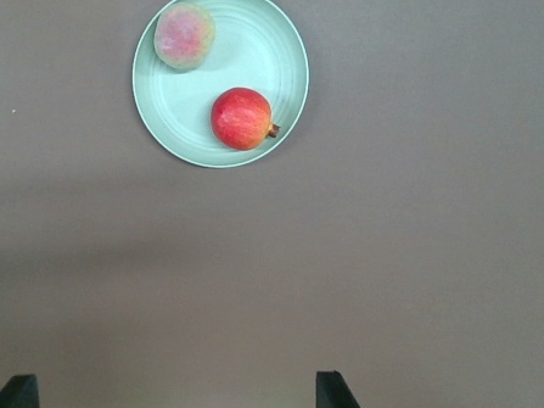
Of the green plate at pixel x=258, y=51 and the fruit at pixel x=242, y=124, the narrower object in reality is the fruit.
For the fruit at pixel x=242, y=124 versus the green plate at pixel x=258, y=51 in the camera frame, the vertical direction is down.
